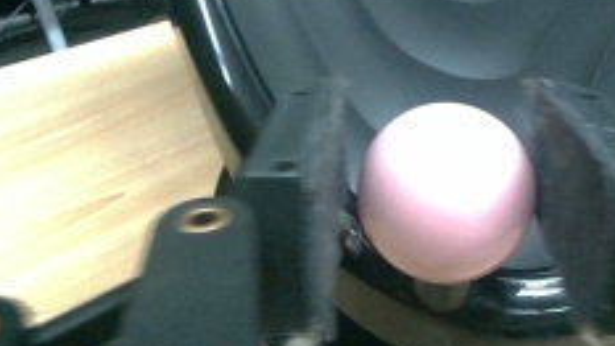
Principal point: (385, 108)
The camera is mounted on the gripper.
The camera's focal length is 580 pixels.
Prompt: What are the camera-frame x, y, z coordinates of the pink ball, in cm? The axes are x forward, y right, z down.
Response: (8.2, 0.8, 1.1)

